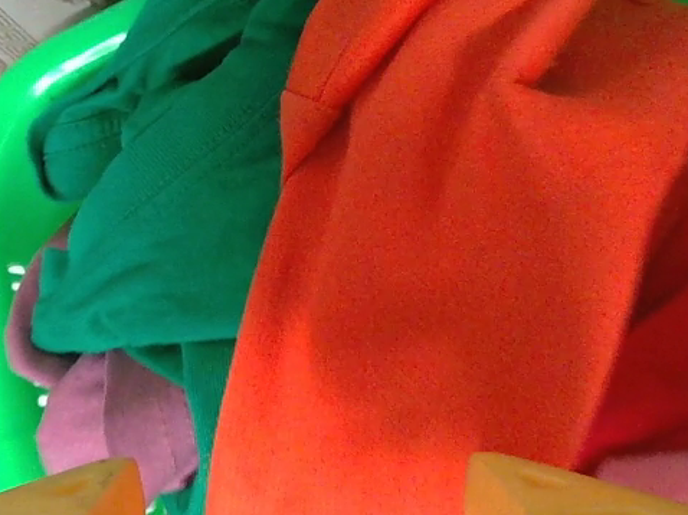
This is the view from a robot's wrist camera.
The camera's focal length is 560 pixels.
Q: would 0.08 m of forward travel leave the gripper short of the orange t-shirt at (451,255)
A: no
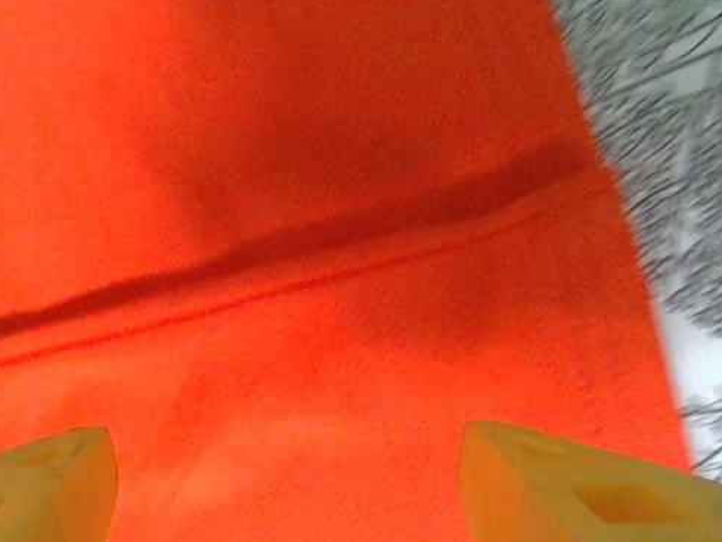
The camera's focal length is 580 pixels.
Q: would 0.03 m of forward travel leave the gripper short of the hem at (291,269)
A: yes
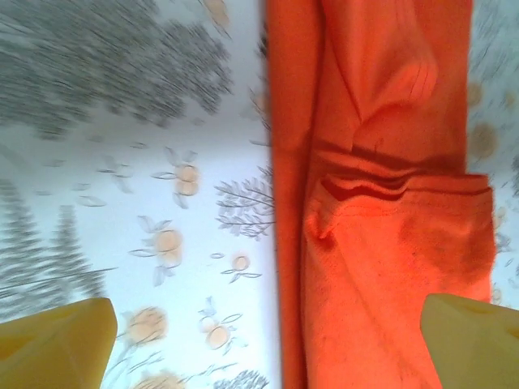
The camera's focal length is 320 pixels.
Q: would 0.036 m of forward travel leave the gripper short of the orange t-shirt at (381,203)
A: yes
